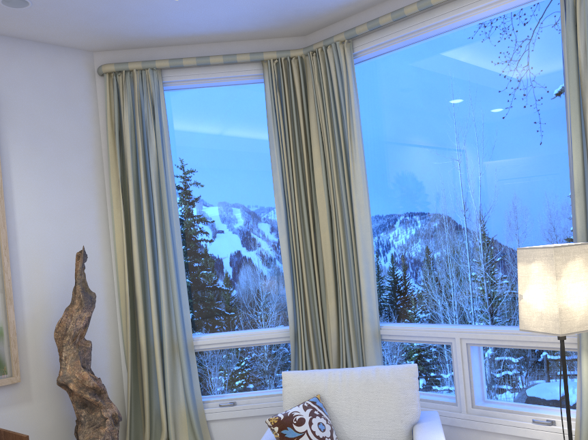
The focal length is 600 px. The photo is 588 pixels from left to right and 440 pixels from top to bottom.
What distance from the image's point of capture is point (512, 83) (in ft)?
9.11

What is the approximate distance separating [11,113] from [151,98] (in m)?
0.73

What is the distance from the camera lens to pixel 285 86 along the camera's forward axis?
3.47 metres

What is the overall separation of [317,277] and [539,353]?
4.17 ft

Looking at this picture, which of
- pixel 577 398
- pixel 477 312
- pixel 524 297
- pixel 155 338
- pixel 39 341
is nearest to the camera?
pixel 524 297

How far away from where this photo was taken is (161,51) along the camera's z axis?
11.6 ft

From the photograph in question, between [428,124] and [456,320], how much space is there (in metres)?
1.00

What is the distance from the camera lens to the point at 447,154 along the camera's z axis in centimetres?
302

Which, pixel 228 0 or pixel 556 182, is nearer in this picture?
pixel 556 182

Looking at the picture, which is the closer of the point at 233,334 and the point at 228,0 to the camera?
the point at 228,0

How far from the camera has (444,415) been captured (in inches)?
116

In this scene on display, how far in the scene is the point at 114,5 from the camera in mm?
2918

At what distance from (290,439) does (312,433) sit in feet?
0.32

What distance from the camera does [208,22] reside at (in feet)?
10.6

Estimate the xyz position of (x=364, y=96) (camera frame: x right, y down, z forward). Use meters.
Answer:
(0.39, -0.68, 3.37)

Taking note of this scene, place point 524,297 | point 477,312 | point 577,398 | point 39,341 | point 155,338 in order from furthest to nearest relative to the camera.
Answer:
point 155,338, point 39,341, point 477,312, point 577,398, point 524,297

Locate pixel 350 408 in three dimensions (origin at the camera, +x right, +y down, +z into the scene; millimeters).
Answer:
(254, 840, 2649)

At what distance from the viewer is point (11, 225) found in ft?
10.1

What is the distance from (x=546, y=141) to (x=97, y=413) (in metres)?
2.51

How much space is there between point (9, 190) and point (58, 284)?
1.79 ft

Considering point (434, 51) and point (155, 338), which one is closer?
point (434, 51)

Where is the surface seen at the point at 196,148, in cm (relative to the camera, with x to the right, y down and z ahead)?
(-57, -42, 358)

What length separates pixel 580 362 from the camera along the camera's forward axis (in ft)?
8.15
